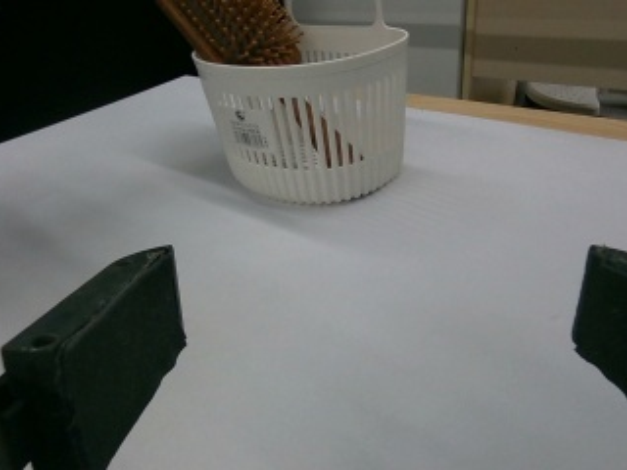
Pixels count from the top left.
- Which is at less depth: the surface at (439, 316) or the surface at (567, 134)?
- the surface at (439, 316)
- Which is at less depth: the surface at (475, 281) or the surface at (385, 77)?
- the surface at (475, 281)
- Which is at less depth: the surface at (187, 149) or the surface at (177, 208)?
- the surface at (177, 208)
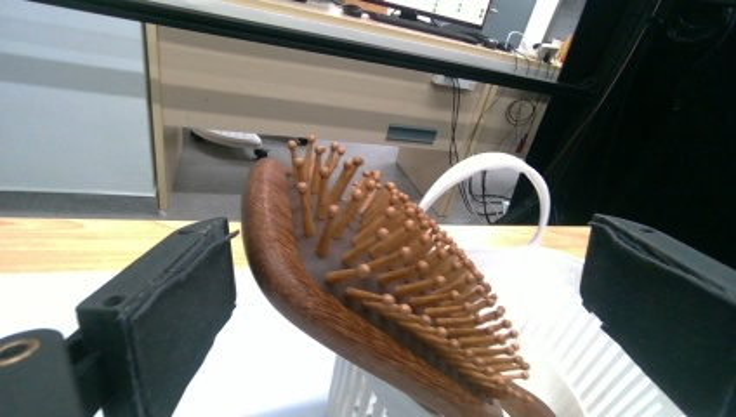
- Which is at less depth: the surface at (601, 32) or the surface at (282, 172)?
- the surface at (282, 172)
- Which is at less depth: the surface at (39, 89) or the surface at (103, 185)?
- the surface at (39, 89)
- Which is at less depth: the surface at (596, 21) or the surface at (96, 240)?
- the surface at (96, 240)
